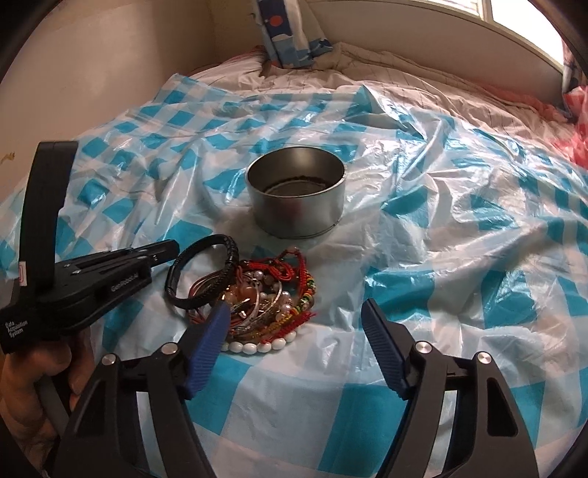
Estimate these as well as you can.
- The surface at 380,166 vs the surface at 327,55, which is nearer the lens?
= surface at 380,166
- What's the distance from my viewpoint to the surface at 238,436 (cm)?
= 8.8
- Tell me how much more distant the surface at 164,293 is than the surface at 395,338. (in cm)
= 9.4
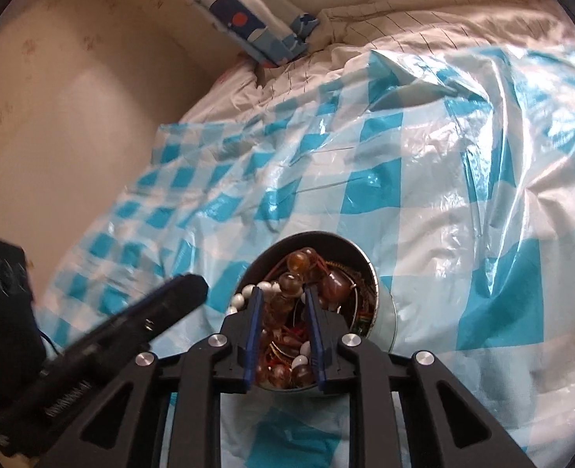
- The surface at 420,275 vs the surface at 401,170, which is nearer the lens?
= surface at 420,275
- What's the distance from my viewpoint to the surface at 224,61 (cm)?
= 89.9
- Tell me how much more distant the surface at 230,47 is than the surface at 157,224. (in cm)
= 38.1
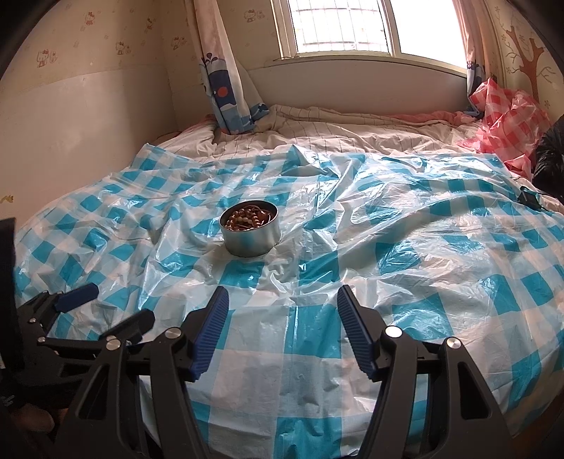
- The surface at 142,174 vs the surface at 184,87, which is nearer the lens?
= surface at 142,174
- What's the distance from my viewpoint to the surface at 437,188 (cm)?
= 37.7
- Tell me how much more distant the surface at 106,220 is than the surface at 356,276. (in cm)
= 15.6
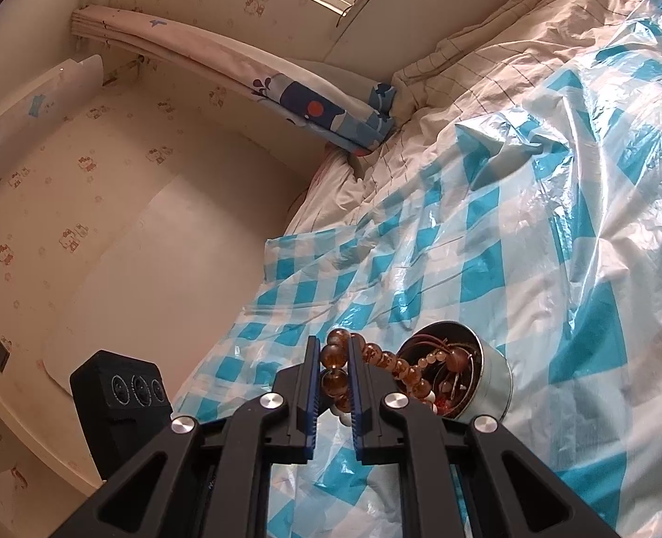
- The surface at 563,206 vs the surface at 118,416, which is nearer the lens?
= surface at 118,416
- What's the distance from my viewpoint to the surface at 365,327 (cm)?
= 40.0
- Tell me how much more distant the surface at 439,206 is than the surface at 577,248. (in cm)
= 27.1
